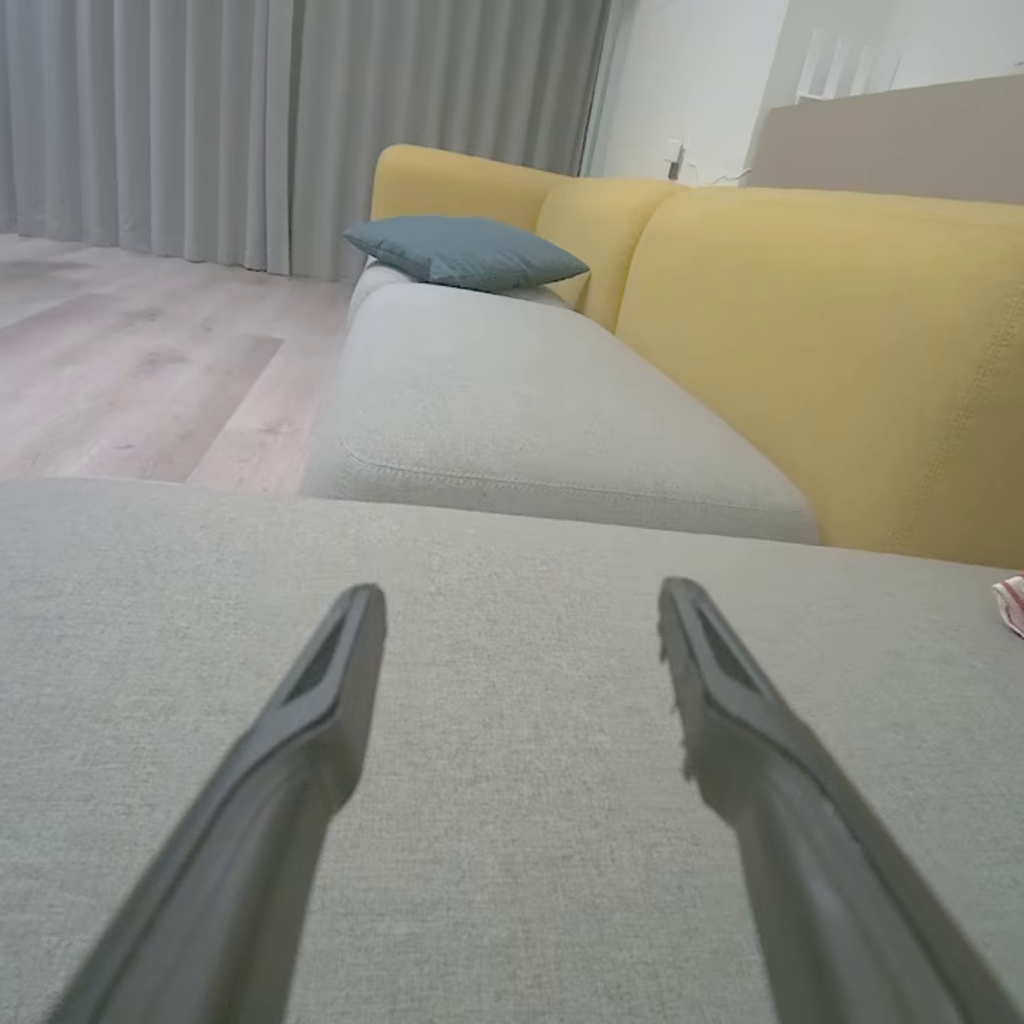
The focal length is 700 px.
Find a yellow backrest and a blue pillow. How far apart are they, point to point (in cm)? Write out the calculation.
Yellow backrest: at (952, 350), depth ≈ 67.5 cm
Blue pillow: at (478, 253), depth ≈ 168.7 cm
Gap in the image plane ≈ 73.5 cm
Depth gap = 168.7 − 67.5 = 101.2 cm
Straight-line distance = √(gap in the image plane² + depth gap²) = √(73.5² + 101.2²) = 125.1 cm
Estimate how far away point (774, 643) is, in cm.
38.9
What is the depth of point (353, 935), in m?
0.212
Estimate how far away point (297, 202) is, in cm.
339.9
